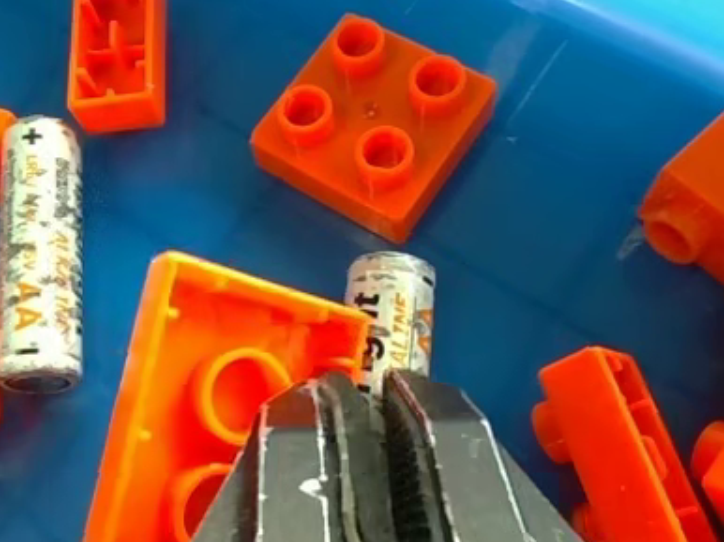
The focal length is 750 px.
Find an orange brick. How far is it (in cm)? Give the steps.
Pixel: (374, 124)
Edges: (324, 204), (417, 45)
Apparent size = √((417 - 324)² + (204 - 45)²) = 184 px
True size ≈ 3.1 cm
Distance from the camera = focal length × true size / apparent size = 750 × 3.1 / 184 = 12.6 cm
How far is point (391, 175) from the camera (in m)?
0.116
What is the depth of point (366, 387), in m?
0.111
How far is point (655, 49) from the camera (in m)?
0.128
